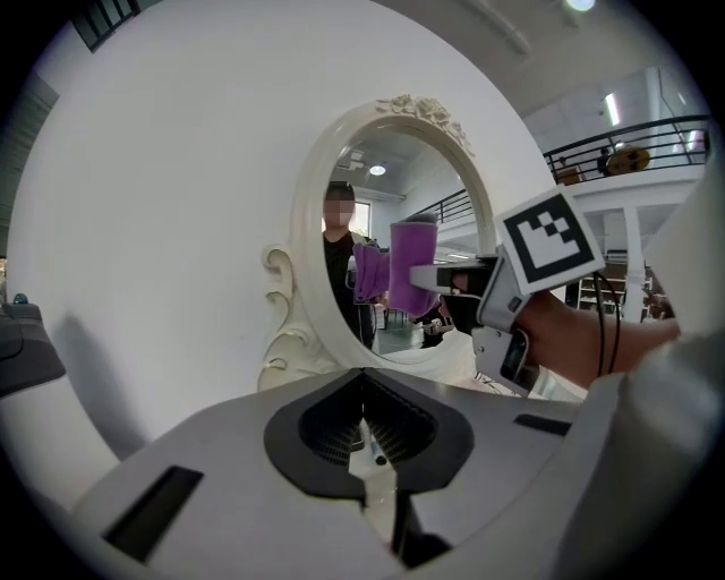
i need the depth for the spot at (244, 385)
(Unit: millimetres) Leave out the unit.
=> 223
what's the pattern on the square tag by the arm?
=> black and white blocky marker pattern
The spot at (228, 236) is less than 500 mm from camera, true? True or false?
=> true
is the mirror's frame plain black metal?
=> no, it's ornate and cream-white
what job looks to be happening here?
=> Someone seems to be wiping the mirror with a purple item held in a gripper.
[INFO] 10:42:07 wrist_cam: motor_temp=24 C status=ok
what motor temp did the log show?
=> The log shows a motor temp of 24 C.
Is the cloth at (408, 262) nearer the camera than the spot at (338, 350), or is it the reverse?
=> cloth at (408, 262)
